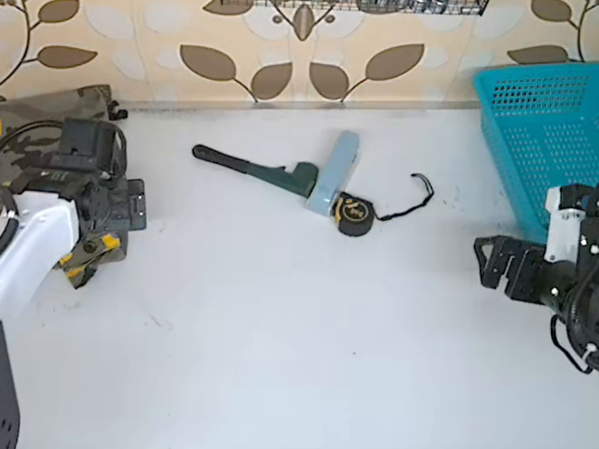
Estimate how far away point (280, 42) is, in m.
1.156
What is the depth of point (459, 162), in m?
1.146
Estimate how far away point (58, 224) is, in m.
0.612
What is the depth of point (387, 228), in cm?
106.2
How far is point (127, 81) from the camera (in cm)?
122.2
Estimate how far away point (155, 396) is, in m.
1.145
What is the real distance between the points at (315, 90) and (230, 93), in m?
0.159
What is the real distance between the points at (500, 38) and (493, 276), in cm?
52.9
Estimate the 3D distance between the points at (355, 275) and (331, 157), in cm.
20.3
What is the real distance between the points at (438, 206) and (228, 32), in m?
0.460
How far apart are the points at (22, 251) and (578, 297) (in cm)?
53.0
